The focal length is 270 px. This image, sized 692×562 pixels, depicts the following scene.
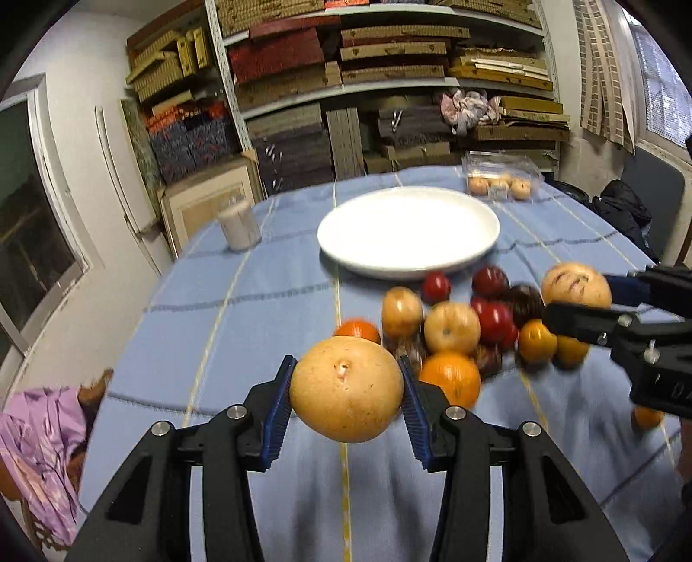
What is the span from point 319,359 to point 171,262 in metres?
1.705

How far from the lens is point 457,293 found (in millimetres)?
275

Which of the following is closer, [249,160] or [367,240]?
[367,240]

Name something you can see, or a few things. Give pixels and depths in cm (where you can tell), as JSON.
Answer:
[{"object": "purple cloth", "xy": [39, 428]}, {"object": "empty white plate", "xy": [407, 270], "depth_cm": 26.4}, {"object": "scratched pear", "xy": [575, 285], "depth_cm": 9.6}, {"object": "grey cylinder jar", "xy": [239, 227], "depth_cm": 43.0}, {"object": "smooth round tan pear", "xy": [346, 387], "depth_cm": 8.4}]

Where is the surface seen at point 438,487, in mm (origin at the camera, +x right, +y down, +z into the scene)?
(61, 131, 138)

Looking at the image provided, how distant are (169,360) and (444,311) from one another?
1.019ft

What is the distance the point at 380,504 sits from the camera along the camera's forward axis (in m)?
0.137

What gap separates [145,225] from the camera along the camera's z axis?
45.58 inches

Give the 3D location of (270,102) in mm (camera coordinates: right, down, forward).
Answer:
(-385, -959, 1034)

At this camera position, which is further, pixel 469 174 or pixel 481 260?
pixel 469 174

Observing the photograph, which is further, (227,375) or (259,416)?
(227,375)

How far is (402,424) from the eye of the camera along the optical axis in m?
0.182

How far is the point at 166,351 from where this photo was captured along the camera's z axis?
0.917ft

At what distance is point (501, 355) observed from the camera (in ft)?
0.676

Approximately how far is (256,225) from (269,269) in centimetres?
12.6

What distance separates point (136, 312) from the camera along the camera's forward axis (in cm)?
106.6

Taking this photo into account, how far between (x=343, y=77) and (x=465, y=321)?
4.420 feet

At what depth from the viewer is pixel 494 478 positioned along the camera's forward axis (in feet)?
0.423
